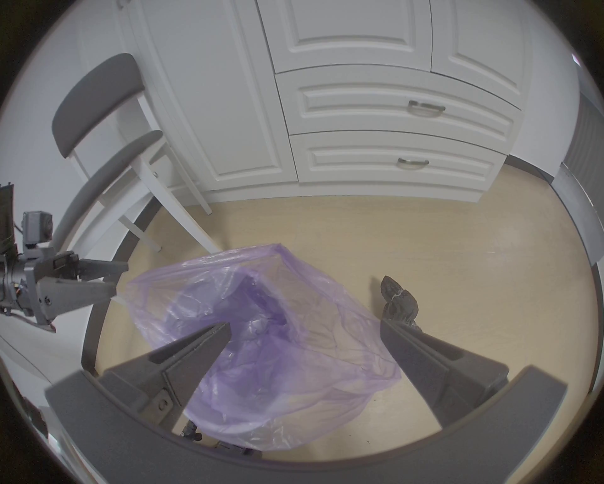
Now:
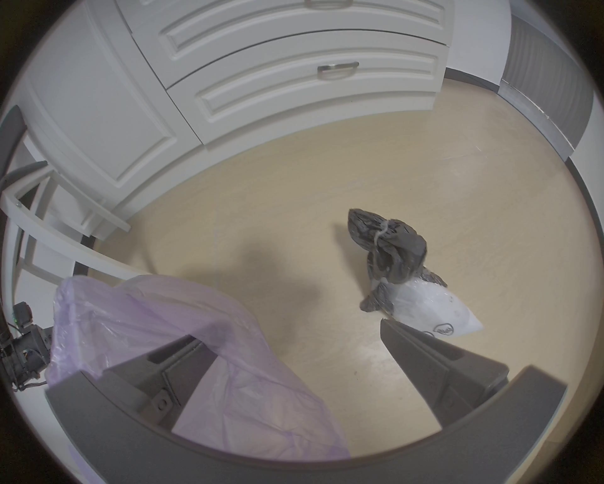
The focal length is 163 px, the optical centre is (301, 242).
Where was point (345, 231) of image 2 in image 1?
[378, 285]
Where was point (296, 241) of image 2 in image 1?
[346, 279]
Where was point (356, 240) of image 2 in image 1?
[382, 293]
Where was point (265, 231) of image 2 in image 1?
[328, 265]
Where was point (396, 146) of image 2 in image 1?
[434, 233]
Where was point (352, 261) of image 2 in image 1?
[375, 304]
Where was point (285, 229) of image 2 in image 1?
[341, 269]
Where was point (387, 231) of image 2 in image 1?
[400, 296]
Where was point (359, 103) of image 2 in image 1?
[419, 188]
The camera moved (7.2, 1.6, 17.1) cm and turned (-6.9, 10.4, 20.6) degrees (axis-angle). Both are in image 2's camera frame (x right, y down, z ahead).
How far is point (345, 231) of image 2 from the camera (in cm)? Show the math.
Same point in image 1: (378, 285)
Lens distortion: small
Corrected for the turn = (378, 285) rotated by (6.9, -10.4, -20.6) degrees = (350, 241)
Disparity in y = 241 - 231 = 10 px
Pixels from centre = 241 - 242 = -1 px
Depth = (focal length × move down - pixels from centre × move ahead) / disparity = (163 × 1.6 - (-1) × 17.1) / 10 = (260.8 - (-17.1)) / 10 = 277.9 / 10 = 27.8 cm
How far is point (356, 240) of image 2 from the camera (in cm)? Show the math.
Same point in image 1: (382, 293)
Lens distortion: too large to triangulate
Depth by eye ≈ 20.5 cm
